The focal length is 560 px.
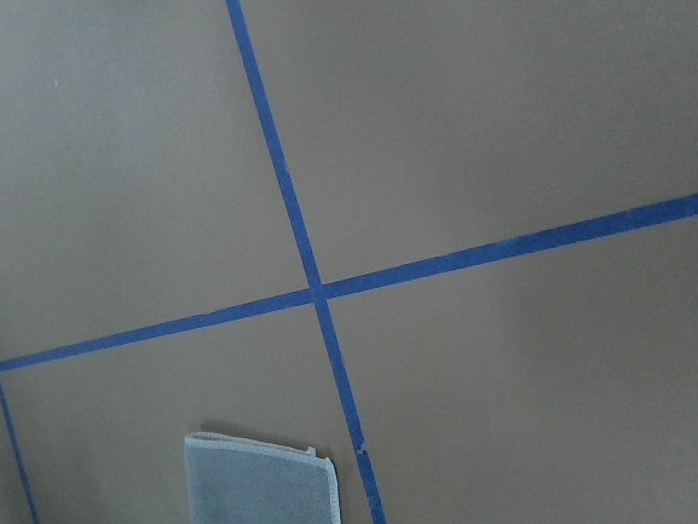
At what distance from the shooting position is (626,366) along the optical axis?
288mm

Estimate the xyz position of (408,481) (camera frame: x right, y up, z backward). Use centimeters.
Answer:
(3.7, -13.6, -35.1)

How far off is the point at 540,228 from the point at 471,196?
40 millimetres

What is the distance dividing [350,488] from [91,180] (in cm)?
30.8

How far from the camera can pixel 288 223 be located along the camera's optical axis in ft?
1.197

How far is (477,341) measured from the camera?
0.319 metres

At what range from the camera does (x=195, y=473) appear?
435 mm

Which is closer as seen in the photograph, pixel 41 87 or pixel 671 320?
pixel 671 320

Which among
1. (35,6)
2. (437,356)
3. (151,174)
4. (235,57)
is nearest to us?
(437,356)

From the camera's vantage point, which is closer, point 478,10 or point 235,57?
point 478,10

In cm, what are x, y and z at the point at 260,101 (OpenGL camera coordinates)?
(-5.7, 10.5, -36.1)

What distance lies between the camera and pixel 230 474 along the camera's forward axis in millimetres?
416

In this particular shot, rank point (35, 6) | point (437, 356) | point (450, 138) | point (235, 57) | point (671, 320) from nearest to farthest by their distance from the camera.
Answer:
1. point (671, 320)
2. point (450, 138)
3. point (437, 356)
4. point (235, 57)
5. point (35, 6)

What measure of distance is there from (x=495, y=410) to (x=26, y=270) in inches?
16.69

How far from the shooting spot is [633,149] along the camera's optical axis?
27.2 centimetres

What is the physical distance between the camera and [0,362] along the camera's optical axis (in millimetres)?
538

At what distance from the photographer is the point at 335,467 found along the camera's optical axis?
373mm

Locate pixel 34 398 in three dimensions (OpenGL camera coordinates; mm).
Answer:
(-296, -129, -521)

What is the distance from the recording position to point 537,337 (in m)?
0.305

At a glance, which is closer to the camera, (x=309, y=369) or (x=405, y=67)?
(x=405, y=67)

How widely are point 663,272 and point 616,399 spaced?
69 mm

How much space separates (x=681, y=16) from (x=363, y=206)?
18.2cm

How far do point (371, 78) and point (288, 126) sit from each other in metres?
0.063
